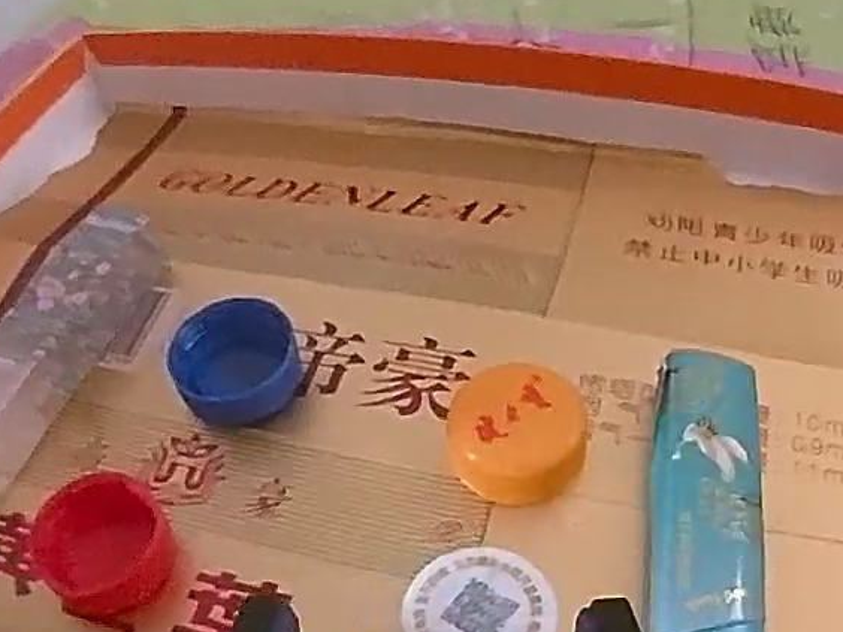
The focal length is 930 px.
Q: Width of the orange cap at pixel x=514, y=429 greater than 0.07 m?
A) Yes B) No
A: B
Q: What's the z-distance of the white QR-code cap at pixel x=480, y=611 from the camera?
A) 0.285 m B) 0.163 m C) 0.054 m D) 0.094 m
A: B
Q: In terms of depth, which comes first from the camera: the orange-rimmed shallow box or the orange cap at pixel x=514, y=429?
A) the orange cap B) the orange-rimmed shallow box
A: A
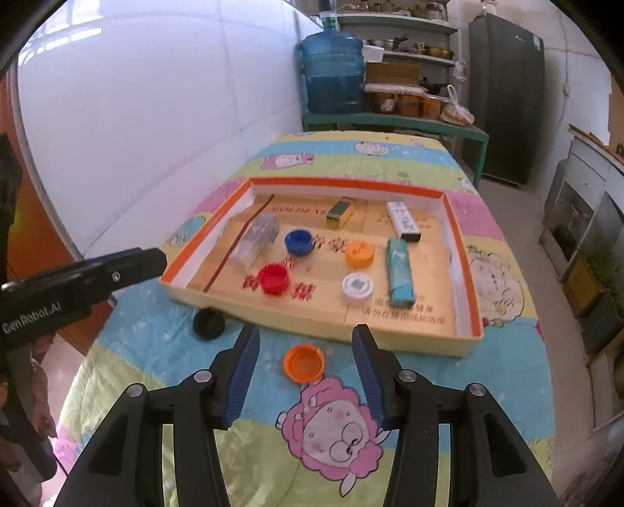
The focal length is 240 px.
Q: Width of the orange lid at pixel x=304, y=361 greater than 0.02 m?
A) Yes B) No
A: A
Q: What's the z-distance of the orange lid at pixel x=304, y=361 from the camera?
A) 0.041 m B) 0.176 m C) 0.020 m D) 0.085 m
A: B
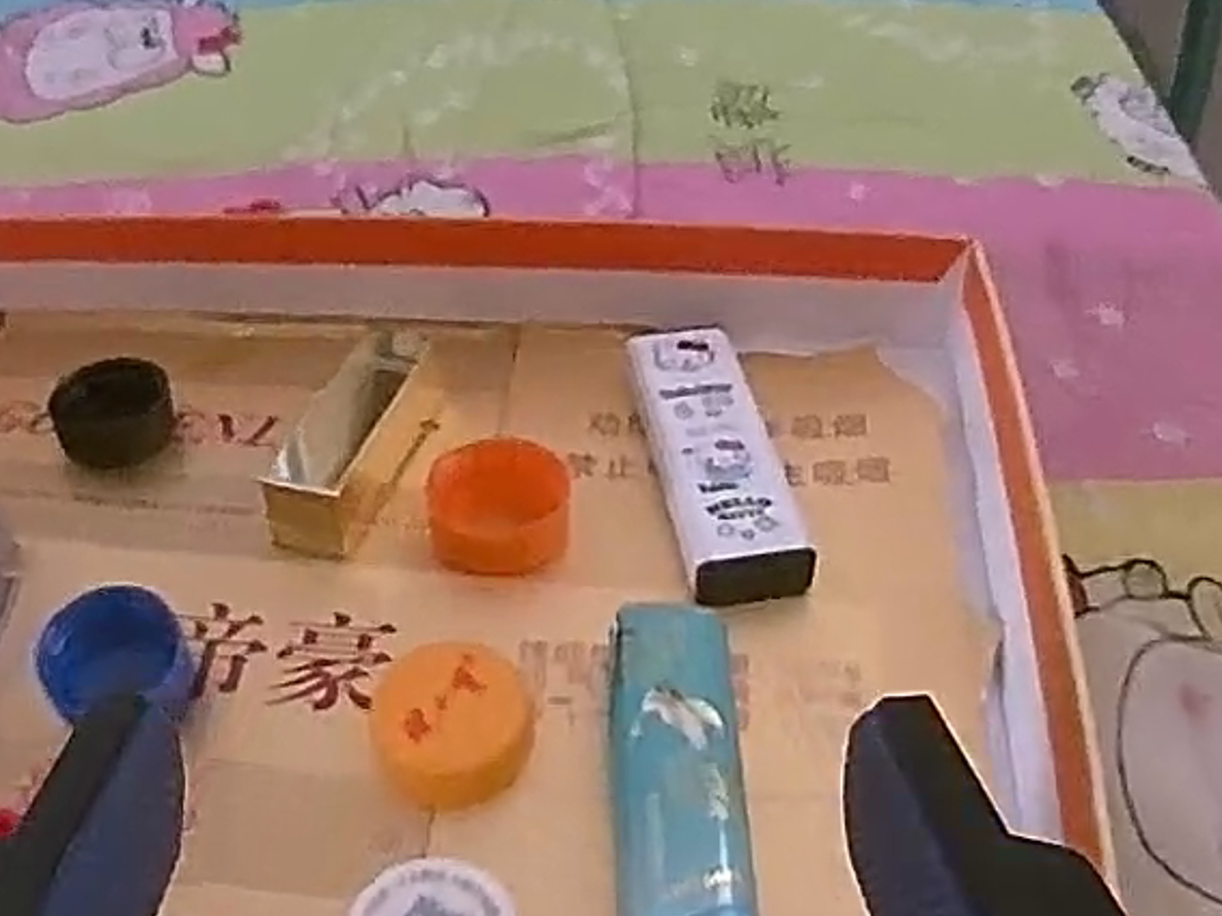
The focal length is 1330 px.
Q: Width of the orange bottle cap at pixel x=457, y=710 greater than 0.056 m?
A) No B) Yes
A: A
Q: What's the z-distance of the orange bottle cap at pixel x=457, y=710 from the camera?
A) 0.987 m B) 0.234 m C) 0.480 m D) 0.114 m
A: B
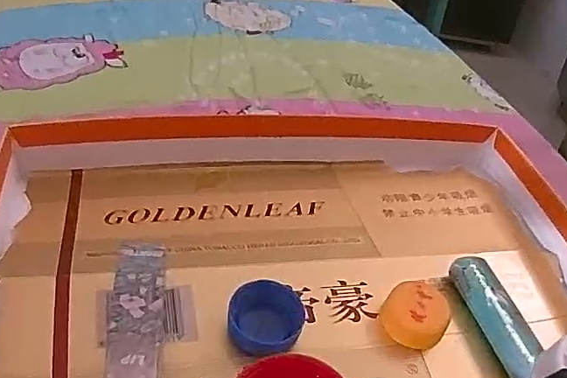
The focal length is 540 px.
Q: What's the z-distance of the blue cap at pixel x=267, y=311 from the camera?
A) 0.365 m B) 0.216 m
A: B
